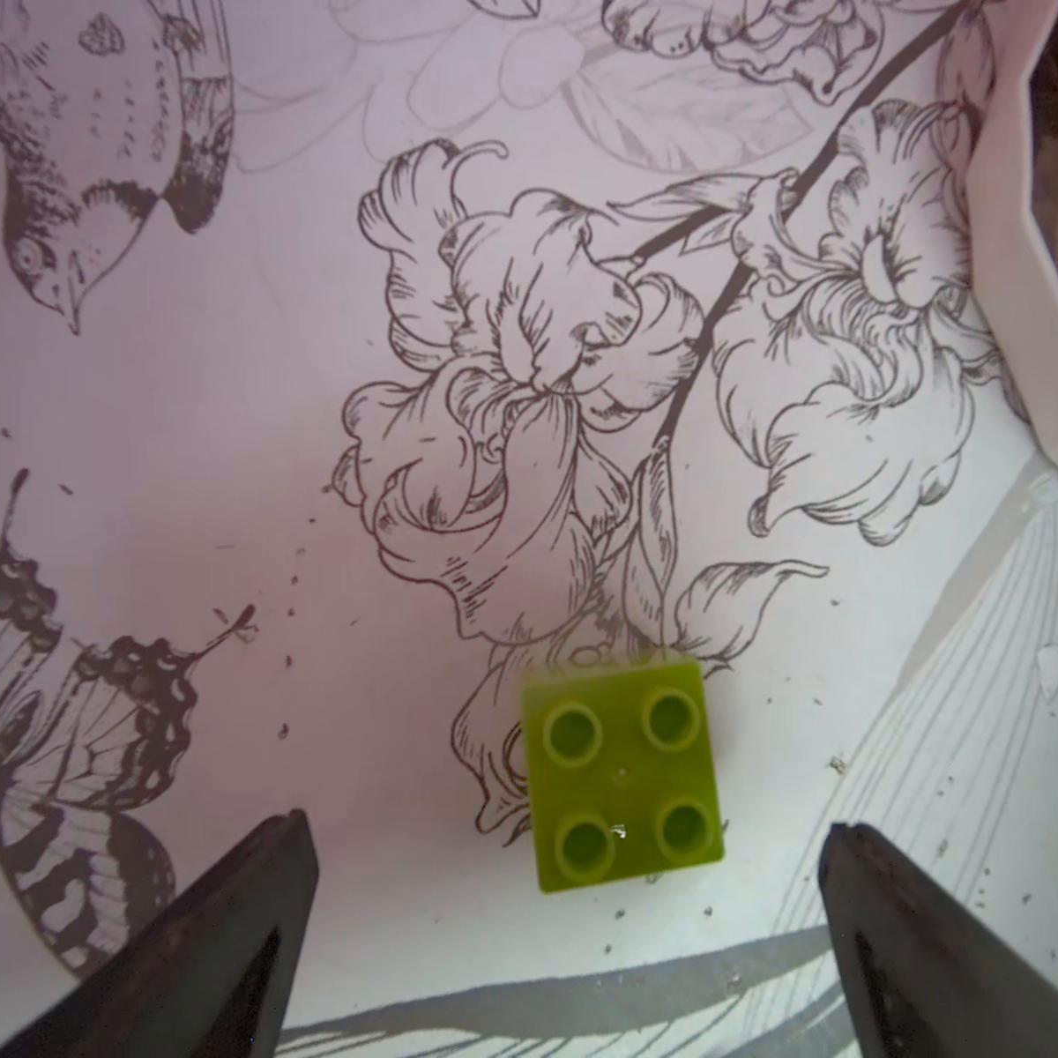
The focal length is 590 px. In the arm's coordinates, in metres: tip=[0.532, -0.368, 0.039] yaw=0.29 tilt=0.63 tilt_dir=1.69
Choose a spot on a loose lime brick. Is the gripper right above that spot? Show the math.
Loose lime brick: pixel (622, 772)
Going straight down, the gripper lands at: (573, 855)
Gap right in the image: about 0.008 m
Gap up in the image: about 0.011 m
Image right, in the arm's axes = (cos(yaw), sin(yaw)) = (cos(0.29), sin(0.29)) = (0.958, 0.286)
Image up, in the arm's axes = (-sin(yaw), cos(yaw)) = (-0.286, 0.958)
Move = gap right * image right + gap up * image up = 0.008 * (0.958, 0.286) + 0.011 * (-0.286, 0.958) = (0.005, 0.013) m
Goal = tip + move = (0.532, -0.368) + (0.005, 0.013) = (0.537, -0.355) m
Distance to move = sqrt(0.005^2 + 0.013^2) = 0.014 m
Lined up (within 0.02 m)? 0.014 < 0.02, so yes
